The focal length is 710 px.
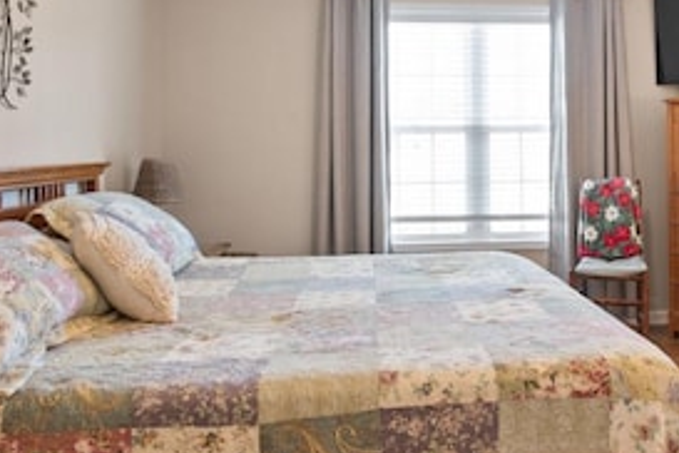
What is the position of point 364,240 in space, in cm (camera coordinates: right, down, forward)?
(19, 8, 448)

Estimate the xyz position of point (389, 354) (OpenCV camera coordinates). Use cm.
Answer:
(14, 31, 177)

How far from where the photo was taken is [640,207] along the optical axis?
4.24 m

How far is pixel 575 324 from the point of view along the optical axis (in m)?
1.89

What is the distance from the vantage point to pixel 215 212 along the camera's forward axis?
4.69 meters

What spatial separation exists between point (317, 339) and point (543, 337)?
0.60 metres

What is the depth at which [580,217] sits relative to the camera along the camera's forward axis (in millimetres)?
4317

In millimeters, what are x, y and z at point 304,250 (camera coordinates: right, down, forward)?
(-182, 139, 4630)

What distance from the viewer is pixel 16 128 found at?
116 inches

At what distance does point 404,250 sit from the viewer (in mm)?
4660

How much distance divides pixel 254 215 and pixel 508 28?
2.04m

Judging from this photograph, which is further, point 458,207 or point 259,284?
point 458,207

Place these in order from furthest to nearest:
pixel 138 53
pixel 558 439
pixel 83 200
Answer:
pixel 138 53 → pixel 83 200 → pixel 558 439

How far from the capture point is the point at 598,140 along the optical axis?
435cm

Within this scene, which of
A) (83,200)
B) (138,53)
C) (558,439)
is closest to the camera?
(558,439)

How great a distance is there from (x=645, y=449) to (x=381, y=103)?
3180 mm

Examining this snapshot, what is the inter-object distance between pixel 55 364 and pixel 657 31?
3986 mm

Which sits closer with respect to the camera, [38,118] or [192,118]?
[38,118]

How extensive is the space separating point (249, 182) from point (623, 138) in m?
2.41

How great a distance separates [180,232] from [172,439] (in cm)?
167

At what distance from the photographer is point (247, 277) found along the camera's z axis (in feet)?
9.69

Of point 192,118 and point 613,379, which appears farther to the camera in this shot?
point 192,118

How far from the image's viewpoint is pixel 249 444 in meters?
1.62
